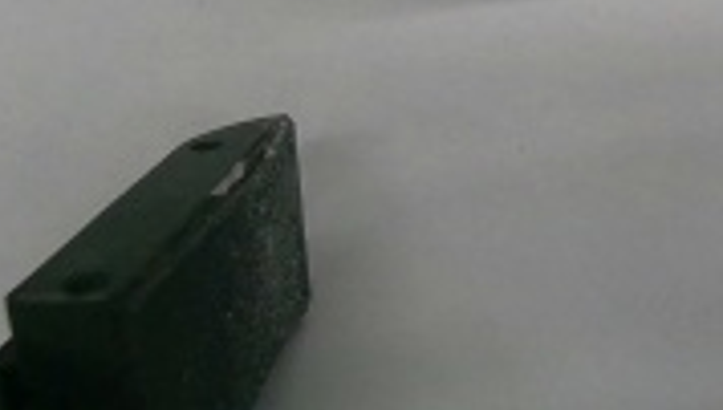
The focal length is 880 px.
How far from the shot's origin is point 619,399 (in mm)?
95

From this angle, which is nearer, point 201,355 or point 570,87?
point 201,355

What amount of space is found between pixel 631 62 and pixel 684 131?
1.2 centimetres

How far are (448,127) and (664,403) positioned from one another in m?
0.04

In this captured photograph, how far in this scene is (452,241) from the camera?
4.17 inches

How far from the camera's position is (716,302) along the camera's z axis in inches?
3.80

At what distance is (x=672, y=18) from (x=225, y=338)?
0.07 m

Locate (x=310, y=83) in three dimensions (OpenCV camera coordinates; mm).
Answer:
(-6, -16, 118)

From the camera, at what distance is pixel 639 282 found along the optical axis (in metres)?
0.10

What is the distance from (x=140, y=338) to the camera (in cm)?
6.6

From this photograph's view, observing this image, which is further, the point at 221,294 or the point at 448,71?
the point at 448,71

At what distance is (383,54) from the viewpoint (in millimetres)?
118

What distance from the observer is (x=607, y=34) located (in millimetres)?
113

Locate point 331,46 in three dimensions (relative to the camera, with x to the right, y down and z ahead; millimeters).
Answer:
(-4, -21, 120)

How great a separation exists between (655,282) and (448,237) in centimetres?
2.5

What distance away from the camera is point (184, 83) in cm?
12.2

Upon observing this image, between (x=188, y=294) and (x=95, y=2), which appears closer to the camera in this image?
(x=188, y=294)

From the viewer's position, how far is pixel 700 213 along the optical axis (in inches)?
3.97

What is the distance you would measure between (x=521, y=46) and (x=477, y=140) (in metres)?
0.01

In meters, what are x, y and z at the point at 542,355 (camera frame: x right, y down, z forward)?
(0.020, 0.017, 0.098)
